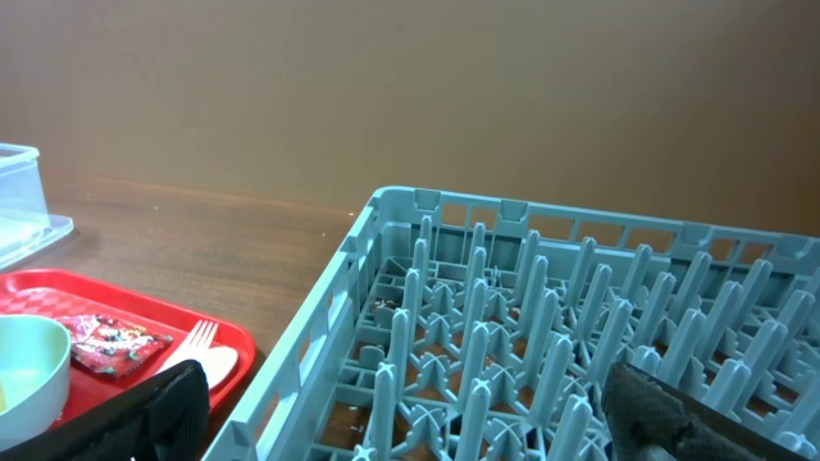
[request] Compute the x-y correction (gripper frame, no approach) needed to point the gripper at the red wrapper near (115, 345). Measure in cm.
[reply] It's 24.1 cm to the left and 15.7 cm down.
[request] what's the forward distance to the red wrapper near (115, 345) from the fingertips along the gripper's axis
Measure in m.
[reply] 0.196 m more.
